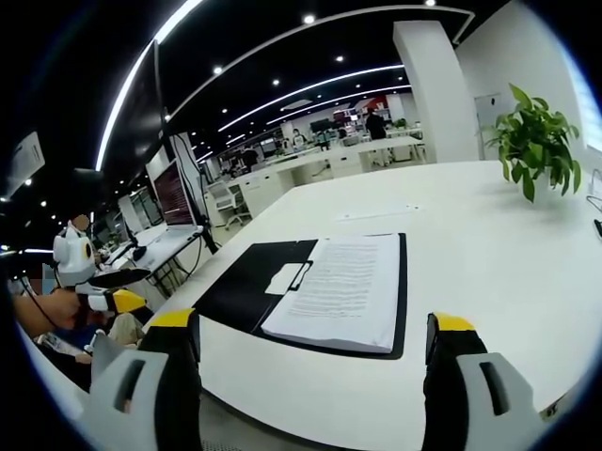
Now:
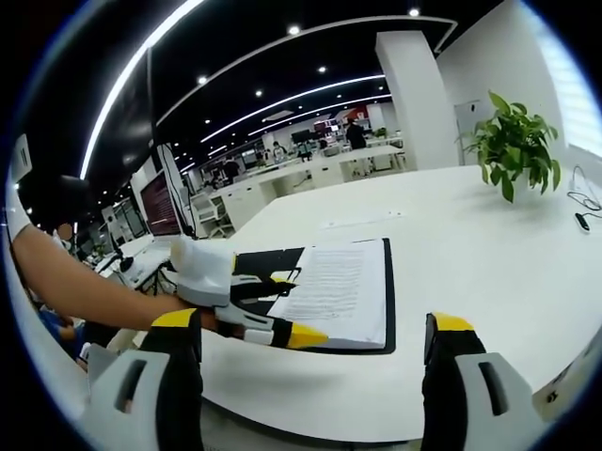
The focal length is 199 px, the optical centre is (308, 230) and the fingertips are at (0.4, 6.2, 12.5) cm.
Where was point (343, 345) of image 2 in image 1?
[349, 346]
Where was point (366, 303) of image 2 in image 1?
[377, 301]
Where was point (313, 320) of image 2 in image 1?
[321, 318]
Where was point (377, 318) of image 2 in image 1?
[387, 319]
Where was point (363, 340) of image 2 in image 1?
[369, 343]
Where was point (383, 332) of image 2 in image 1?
[391, 335]
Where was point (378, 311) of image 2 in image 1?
[389, 311]
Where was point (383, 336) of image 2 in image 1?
[390, 340]
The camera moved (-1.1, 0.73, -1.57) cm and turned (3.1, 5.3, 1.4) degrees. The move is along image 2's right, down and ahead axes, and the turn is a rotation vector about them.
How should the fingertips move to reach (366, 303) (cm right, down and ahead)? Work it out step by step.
In image 1: (377, 301)
Lens distortion: small
With the camera's turn undone = (377, 301) rotated by (-3.1, -5.3, -1.4) degrees = (360, 310)
Disparity in y = 310 − 303 = 7 px, too small to triangulate
Depth ≈ 30.9 cm
Right of the camera ≈ 9.7 cm
Down from the camera ≈ 12.2 cm
From the fingertips = (right, down, depth) − fingertips = (9.7, 12.2, 30.9) − (0.4, 6.2, 12.5) = (9.3, 6.0, 18.4) cm
Between the fingers? no
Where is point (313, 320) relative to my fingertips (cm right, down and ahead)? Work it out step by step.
In image 1: (321, 318)
Lens distortion: too large to triangulate
Depth ≈ 30.6 cm
Right of the camera ≈ 0.8 cm
Down from the camera ≈ 15.0 cm
From the fingertips = (right, down, depth) − fingertips = (0.8, 15.0, 30.6) − (0.4, 6.2, 12.5) = (0.4, 8.8, 18.1) cm
Between the fingers? no
